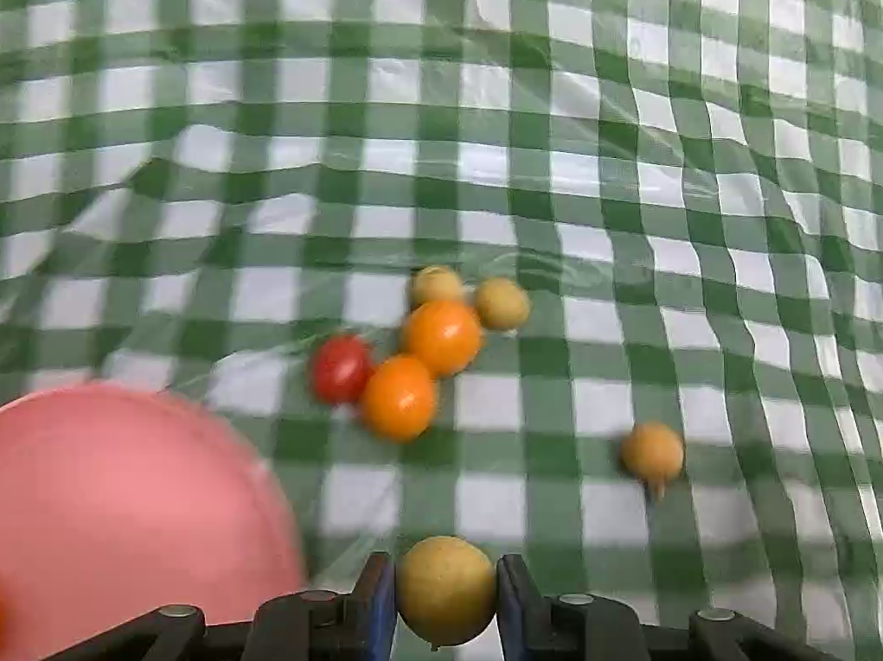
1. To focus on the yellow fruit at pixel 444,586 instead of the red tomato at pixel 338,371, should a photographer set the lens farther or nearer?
Nearer.
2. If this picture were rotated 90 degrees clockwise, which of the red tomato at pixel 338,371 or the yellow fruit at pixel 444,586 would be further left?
The yellow fruit.
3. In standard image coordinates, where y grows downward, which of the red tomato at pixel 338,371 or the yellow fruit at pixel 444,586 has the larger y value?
The yellow fruit.
